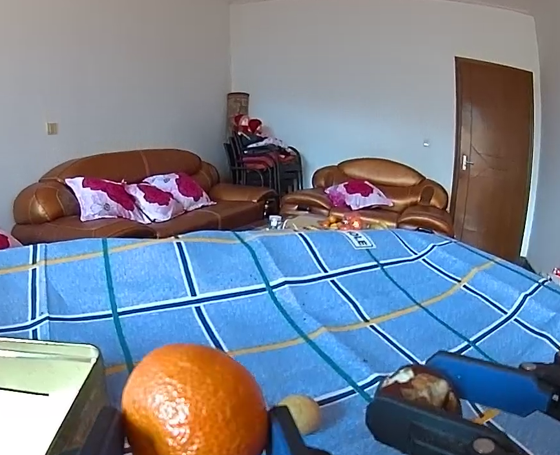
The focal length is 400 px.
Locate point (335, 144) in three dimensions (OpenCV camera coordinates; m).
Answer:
(0.627, -0.923, 4.266)

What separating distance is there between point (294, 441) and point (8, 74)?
9.576ft

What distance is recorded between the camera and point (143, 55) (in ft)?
10.710

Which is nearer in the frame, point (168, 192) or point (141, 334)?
point (141, 334)

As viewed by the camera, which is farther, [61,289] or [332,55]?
[332,55]

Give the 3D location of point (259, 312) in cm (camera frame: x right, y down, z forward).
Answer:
(-1.9, 8.0, 37.0)

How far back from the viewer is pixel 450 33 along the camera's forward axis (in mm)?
3618

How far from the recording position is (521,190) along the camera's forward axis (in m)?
3.675

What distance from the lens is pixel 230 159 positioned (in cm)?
420.2

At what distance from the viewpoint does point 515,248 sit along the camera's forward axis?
377.1 centimetres

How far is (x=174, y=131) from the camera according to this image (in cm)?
372.6

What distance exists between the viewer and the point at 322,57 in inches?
163.84

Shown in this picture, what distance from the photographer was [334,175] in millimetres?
3907

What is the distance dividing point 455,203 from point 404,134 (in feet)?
2.890

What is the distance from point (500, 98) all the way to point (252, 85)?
278.9cm

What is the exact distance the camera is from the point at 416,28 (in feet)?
12.282

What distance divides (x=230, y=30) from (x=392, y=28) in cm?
190.0

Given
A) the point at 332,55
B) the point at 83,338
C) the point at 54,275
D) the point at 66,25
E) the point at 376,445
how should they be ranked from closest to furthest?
1. the point at 376,445
2. the point at 83,338
3. the point at 54,275
4. the point at 66,25
5. the point at 332,55

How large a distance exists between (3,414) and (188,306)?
0.195m

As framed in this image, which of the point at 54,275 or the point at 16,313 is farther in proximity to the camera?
the point at 54,275

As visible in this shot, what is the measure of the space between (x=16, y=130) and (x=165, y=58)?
1745 mm

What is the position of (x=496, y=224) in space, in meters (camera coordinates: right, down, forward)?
(2.354, -0.156, 3.835)

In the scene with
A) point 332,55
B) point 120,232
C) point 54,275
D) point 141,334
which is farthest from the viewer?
point 332,55
